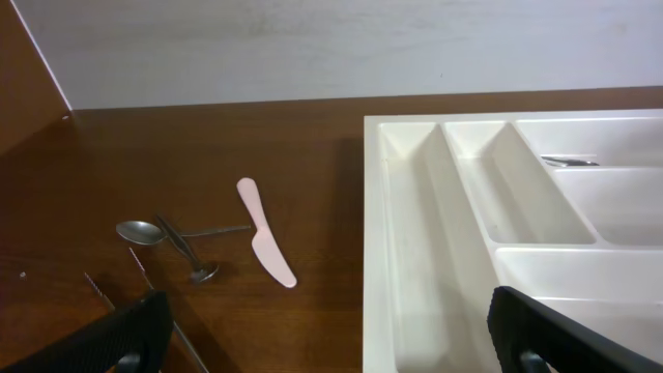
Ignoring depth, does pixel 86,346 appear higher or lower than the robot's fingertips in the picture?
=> Pixel 86,346 is lower in the picture.
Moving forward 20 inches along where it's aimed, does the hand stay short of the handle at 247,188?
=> no
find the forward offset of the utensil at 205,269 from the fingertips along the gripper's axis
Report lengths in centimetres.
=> About 17.0 centimetres.
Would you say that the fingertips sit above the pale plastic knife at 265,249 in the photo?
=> No.
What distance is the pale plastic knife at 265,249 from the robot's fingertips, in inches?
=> Estimated at 9.3 inches.
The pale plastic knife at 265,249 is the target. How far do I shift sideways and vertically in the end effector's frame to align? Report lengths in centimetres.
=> Move 6.5 centimetres left and 12.3 centimetres down.
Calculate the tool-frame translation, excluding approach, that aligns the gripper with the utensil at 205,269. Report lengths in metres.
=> It's 0.116 metres left and 0.130 metres down in the gripper's frame.
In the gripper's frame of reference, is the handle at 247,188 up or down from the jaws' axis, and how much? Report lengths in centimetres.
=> The up/down offset of the handle at 247,188 from the tool axis, in the gripper's own frame, is 10.5 centimetres down.
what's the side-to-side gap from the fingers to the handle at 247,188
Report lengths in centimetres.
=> 10.3 centimetres left, approximately.
